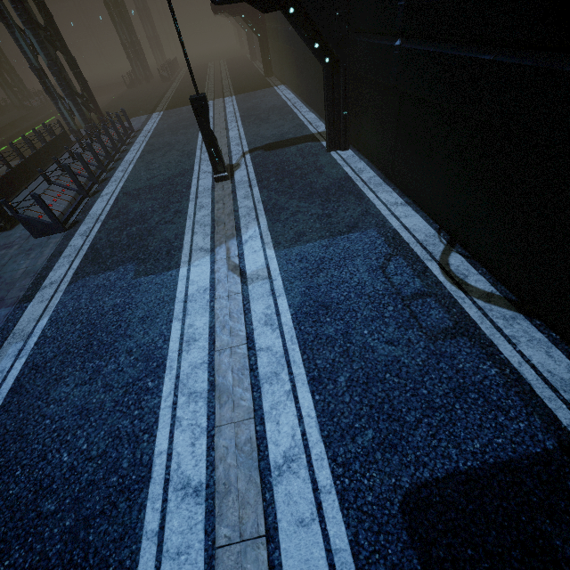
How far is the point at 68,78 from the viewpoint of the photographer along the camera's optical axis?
17.2 meters

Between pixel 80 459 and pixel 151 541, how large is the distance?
5.22ft

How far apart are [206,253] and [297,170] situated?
4631mm

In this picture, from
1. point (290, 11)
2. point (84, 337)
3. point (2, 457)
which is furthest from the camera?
point (290, 11)

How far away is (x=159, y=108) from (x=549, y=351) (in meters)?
25.3

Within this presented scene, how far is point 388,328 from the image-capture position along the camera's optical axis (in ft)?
15.3

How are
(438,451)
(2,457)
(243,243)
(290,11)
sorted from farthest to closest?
(290,11) → (243,243) → (2,457) → (438,451)

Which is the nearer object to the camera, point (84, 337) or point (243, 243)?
point (84, 337)

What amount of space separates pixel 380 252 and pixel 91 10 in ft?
258

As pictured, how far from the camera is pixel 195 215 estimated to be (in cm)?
840

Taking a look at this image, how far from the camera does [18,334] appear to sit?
19.3ft

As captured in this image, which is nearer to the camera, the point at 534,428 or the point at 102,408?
the point at 534,428

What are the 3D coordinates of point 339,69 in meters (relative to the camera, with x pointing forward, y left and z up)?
(8.49, -1.63, 6.44)

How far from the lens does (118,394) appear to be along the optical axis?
14.9 ft

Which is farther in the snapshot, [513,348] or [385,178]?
[385,178]

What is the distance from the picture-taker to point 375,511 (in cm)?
306

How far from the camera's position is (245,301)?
5.62 metres

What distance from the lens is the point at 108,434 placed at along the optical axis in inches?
162

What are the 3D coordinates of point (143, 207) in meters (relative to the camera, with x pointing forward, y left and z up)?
(9.27, 4.59, 2.51)

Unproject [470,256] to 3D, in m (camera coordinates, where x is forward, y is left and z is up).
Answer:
(5.52, -3.59, 0.54)

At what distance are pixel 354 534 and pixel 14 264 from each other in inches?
401

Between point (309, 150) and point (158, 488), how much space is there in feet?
35.1

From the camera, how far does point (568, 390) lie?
142 inches
